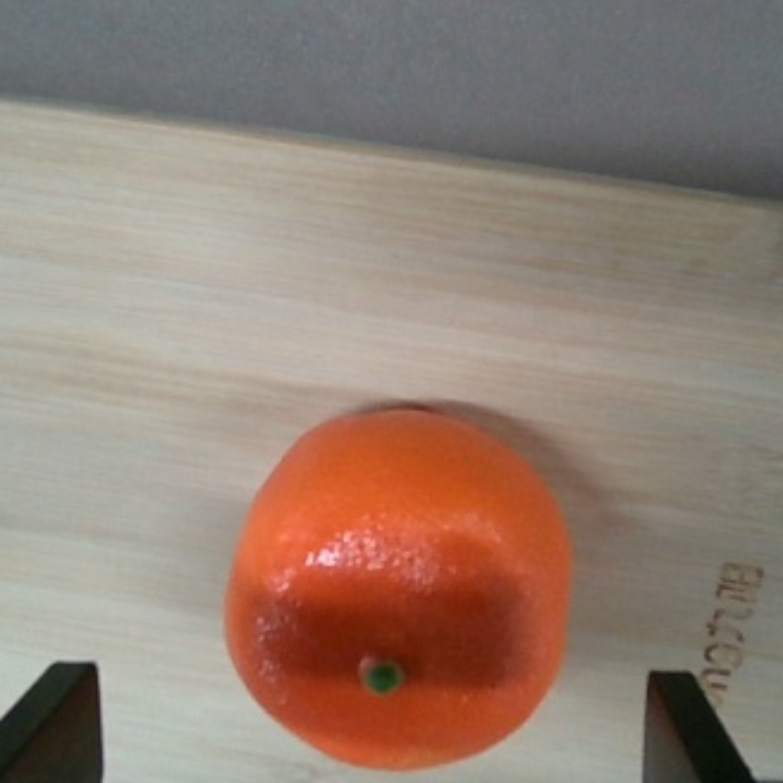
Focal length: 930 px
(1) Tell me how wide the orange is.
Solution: roughly 0.068 m
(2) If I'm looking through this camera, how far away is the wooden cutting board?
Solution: I'd say 0.221 m.
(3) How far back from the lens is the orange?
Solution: The orange sits about 0.178 m away.
